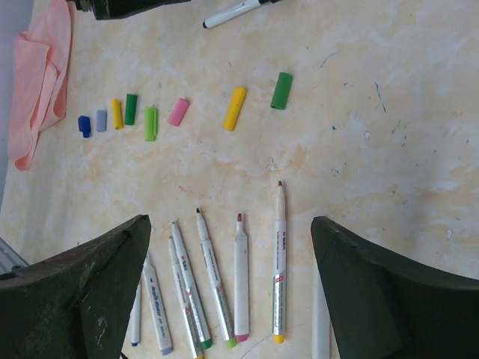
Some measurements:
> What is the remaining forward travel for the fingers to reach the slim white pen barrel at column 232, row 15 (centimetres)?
about 24 cm
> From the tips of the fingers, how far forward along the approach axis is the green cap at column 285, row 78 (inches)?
about 6 in
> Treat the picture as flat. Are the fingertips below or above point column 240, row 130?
below
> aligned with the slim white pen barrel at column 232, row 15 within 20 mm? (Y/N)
Y
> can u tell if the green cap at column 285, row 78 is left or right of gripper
right
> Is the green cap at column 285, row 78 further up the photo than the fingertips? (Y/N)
Y
